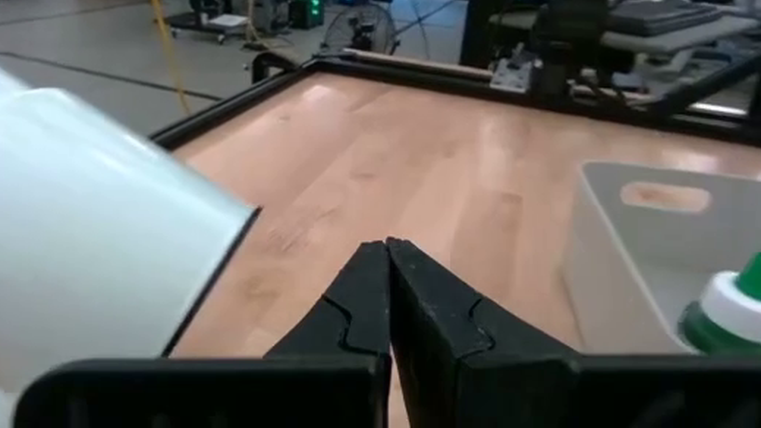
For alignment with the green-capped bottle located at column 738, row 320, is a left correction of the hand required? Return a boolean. false
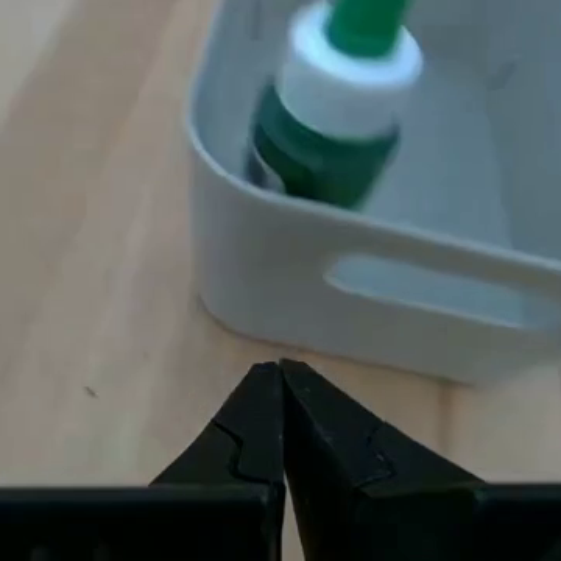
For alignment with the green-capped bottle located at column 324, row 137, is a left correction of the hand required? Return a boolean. false
